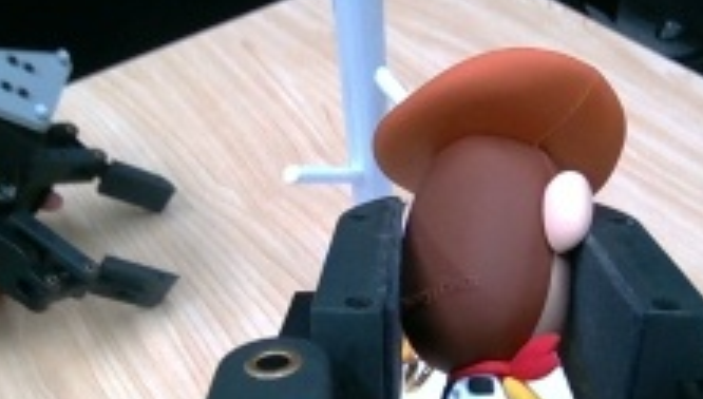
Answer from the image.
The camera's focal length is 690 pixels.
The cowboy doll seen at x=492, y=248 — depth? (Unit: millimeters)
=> 94 millimeters.
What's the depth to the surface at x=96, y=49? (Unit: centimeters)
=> 99.7 centimeters.
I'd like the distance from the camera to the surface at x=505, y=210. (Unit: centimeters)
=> 9.6 centimeters.
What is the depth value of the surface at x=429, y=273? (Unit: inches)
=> 3.8 inches.
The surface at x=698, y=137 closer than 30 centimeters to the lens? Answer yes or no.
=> No.
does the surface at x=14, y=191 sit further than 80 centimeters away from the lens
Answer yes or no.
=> No.
